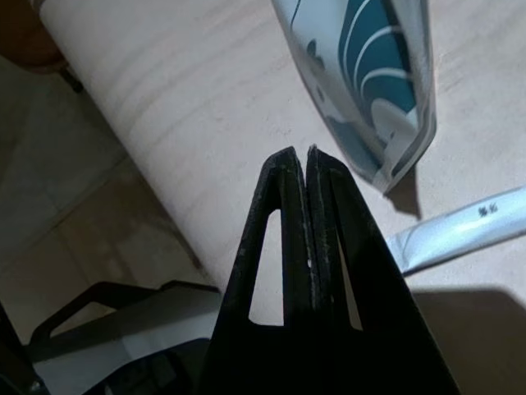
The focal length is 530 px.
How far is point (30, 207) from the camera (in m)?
1.118
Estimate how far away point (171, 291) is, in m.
0.747
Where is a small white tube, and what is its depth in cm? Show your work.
Pixel: (501, 214)
Opposite edges: (503, 193), (518, 235)
Span in the image = sqrt((518 - 503)**2 + (235 - 193)**2) = 45 px
True span ~ 1.3 cm
Distance from the camera = focal length * true span / span in the image = 530 * 1.3 / 45 = 15.3 cm
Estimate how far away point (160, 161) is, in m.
0.215
